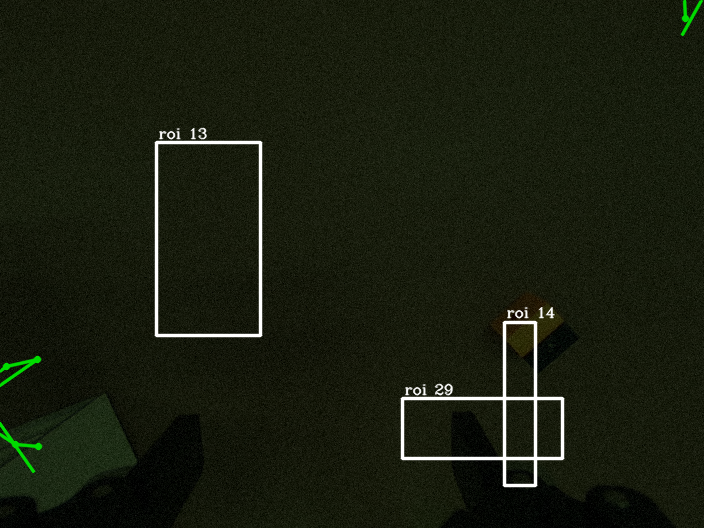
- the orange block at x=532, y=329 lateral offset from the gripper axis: right 24.2 cm
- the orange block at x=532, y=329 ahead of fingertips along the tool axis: 37.1 cm
